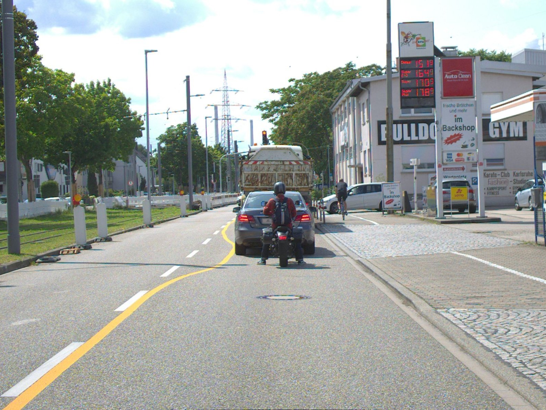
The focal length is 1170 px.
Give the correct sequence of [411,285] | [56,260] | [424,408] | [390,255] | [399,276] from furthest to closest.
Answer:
1. [56,260]
2. [390,255]
3. [399,276]
4. [411,285]
5. [424,408]

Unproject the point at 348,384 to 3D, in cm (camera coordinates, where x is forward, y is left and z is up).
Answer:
(896, -58, -137)

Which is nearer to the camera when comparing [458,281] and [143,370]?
[143,370]

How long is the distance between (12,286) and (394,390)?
40.3ft

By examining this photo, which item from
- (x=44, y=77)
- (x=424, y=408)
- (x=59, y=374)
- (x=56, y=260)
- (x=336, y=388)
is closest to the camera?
(x=424, y=408)

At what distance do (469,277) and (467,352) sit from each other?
300 inches

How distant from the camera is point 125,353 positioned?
1066 centimetres

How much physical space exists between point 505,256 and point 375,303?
815cm

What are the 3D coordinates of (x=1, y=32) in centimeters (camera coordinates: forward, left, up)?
(6018, 1396, 877)

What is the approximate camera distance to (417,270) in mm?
20508

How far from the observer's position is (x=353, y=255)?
88.4ft

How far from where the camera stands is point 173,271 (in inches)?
858

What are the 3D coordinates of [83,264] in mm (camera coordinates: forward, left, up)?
(25404, 4106, -1286)

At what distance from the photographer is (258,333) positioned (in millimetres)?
12223

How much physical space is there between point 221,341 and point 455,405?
12.3ft

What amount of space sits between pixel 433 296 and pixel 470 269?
181 inches

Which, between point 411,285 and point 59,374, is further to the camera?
point 411,285

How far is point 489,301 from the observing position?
1483 centimetres

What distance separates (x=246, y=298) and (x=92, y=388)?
741 centimetres

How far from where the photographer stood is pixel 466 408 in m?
8.06

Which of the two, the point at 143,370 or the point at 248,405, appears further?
the point at 143,370

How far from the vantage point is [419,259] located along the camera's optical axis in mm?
23326

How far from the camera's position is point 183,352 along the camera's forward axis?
1081 centimetres
